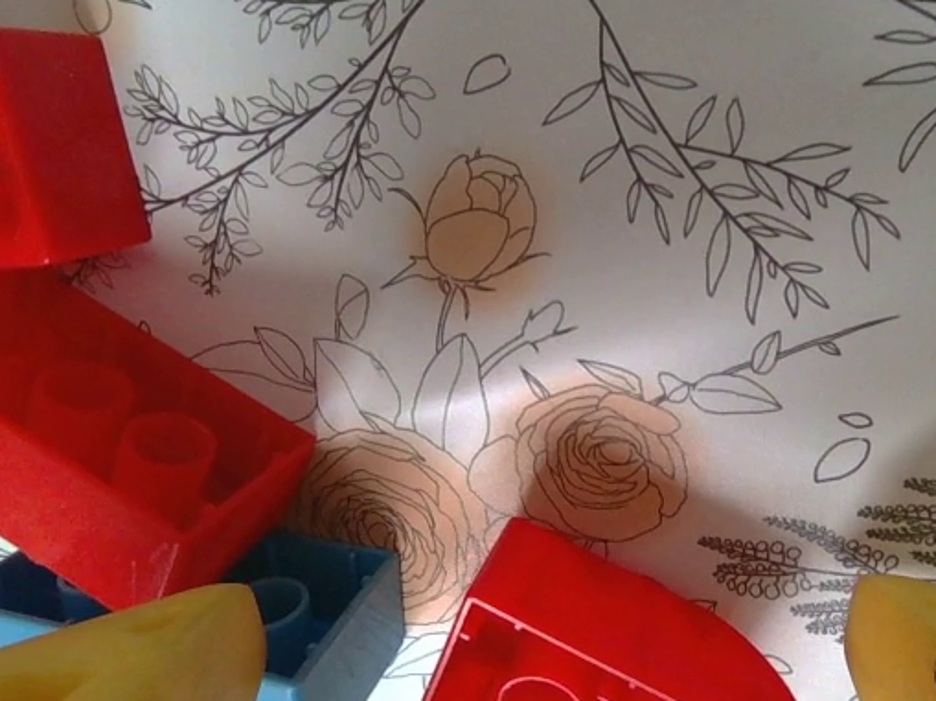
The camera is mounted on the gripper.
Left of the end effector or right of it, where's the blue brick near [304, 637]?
left
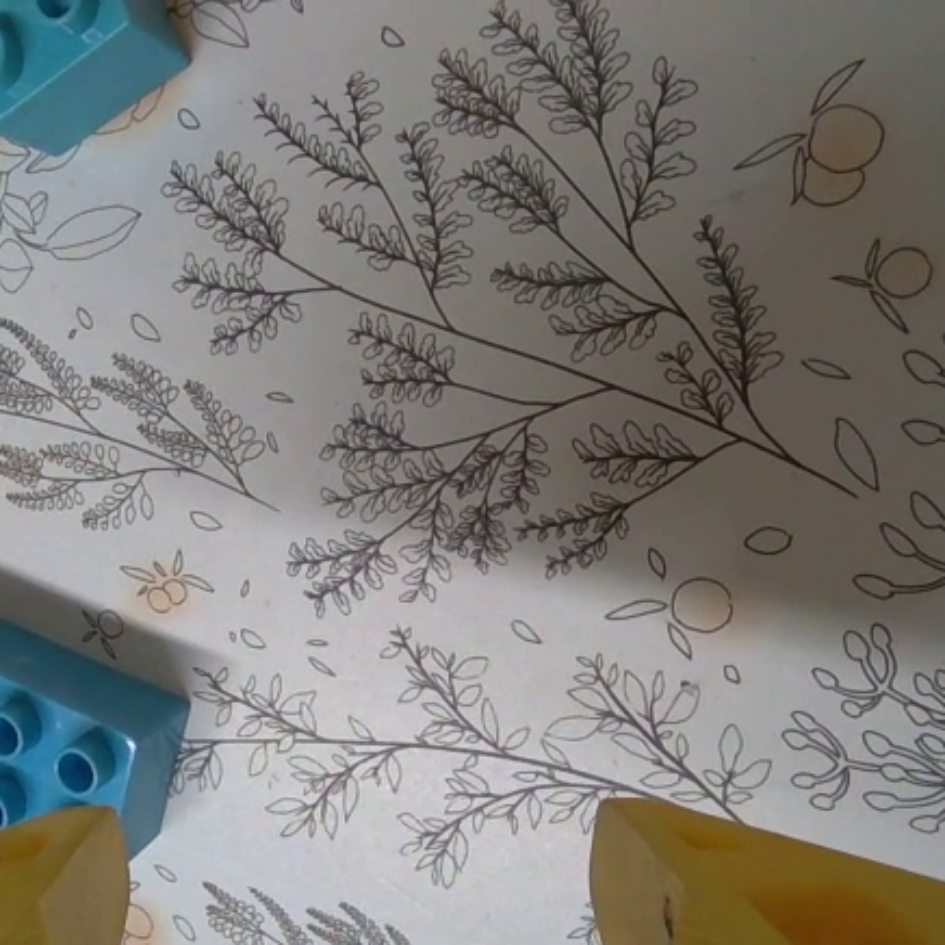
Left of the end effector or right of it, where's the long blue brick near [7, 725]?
left
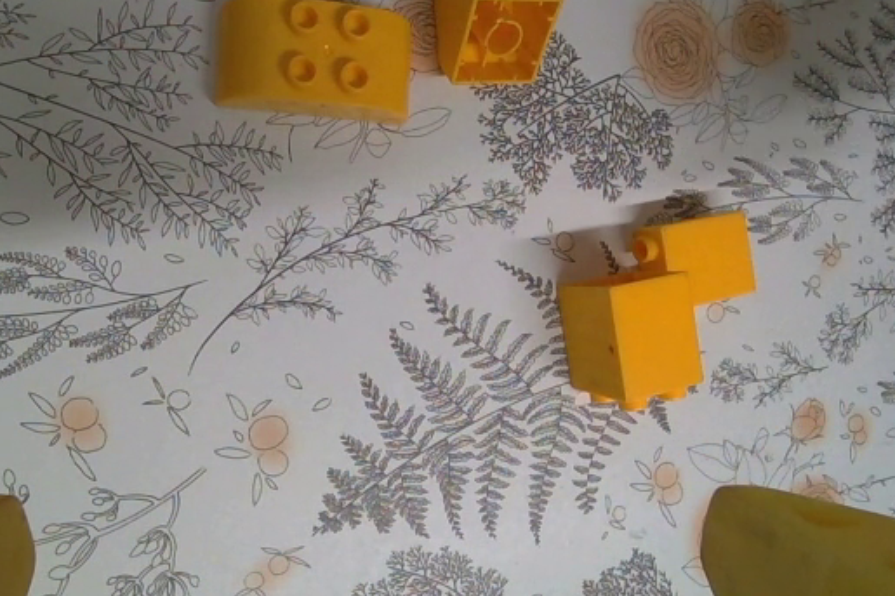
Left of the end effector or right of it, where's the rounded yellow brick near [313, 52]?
left
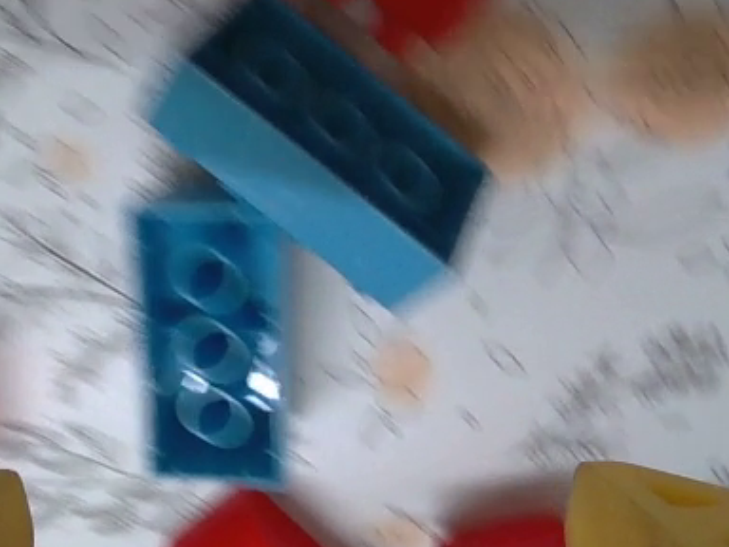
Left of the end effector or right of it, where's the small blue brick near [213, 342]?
left
